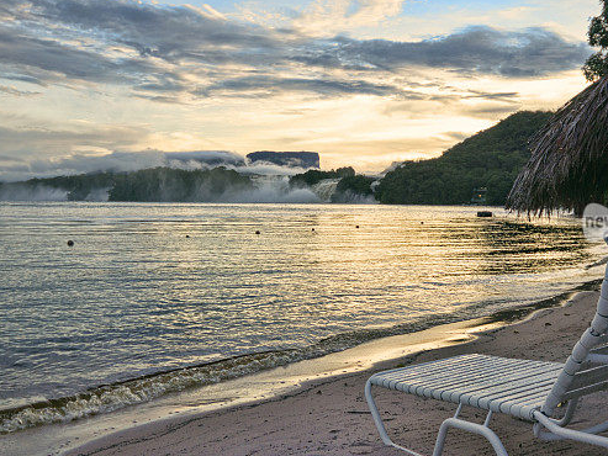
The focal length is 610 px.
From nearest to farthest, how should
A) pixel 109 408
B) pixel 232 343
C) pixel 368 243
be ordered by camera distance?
1. pixel 109 408
2. pixel 232 343
3. pixel 368 243

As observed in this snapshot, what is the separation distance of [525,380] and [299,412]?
245 cm

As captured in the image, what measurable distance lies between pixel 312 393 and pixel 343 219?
66.1 m

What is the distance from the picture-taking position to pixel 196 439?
4541mm

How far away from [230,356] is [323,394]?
267 cm

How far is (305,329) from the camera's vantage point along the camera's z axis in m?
9.60

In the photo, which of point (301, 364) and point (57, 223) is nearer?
point (301, 364)

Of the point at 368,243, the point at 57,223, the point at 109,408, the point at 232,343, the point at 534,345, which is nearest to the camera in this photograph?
the point at 109,408

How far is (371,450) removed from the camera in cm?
347

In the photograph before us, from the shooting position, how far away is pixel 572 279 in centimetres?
1523

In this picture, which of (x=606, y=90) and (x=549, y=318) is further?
(x=549, y=318)

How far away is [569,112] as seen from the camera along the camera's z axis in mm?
6559

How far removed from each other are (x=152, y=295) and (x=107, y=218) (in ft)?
200

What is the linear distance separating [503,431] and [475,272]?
14.0 meters

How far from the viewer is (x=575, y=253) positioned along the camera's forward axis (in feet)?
79.8

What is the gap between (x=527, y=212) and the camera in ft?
23.2

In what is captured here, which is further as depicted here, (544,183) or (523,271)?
(523,271)

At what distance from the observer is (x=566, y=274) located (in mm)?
16400

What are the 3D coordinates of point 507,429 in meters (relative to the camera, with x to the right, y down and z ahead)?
(1.25, 1.24, 3.62)

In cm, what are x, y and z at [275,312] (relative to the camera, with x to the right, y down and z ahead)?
(-50, 156, 1131)

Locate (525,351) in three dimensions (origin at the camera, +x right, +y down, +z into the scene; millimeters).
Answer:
(2610, 1458, 6912)

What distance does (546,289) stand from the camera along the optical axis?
44.4 ft

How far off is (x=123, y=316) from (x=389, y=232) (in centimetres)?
3415
